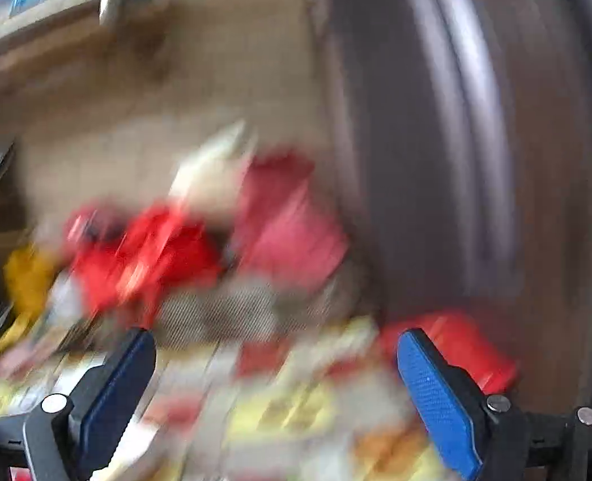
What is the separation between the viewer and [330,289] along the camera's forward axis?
2.715ft

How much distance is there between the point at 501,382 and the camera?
0.569 m

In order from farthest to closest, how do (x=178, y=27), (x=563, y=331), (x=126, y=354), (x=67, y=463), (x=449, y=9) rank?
1. (x=178, y=27)
2. (x=449, y=9)
3. (x=563, y=331)
4. (x=126, y=354)
5. (x=67, y=463)

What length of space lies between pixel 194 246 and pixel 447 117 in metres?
0.710

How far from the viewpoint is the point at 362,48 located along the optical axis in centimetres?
80.4

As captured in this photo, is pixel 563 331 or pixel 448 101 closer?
pixel 563 331

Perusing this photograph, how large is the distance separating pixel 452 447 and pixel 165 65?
1.358 meters

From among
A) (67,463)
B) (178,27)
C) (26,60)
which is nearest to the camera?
(67,463)

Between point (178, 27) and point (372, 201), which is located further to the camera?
point (178, 27)

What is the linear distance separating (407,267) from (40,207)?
132.2 cm

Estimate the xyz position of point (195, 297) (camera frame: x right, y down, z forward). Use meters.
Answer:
(-0.256, 0.147, 0.858)

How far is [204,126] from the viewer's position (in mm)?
1152

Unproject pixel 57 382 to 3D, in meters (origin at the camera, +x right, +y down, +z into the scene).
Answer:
(-0.478, 0.291, 0.544)

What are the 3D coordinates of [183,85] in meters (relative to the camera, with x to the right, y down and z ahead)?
(-0.400, -0.562, 1.129)

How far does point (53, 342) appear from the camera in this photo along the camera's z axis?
0.852 m

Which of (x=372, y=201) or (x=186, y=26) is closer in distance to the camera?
(x=372, y=201)

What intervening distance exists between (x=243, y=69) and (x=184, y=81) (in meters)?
0.219

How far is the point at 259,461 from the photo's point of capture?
39.3 centimetres

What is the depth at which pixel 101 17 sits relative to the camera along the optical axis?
63.6cm

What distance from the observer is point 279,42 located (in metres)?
1.149

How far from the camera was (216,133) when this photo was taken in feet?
3.801

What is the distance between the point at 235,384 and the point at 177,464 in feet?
0.749

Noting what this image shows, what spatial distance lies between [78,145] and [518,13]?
54.57 inches
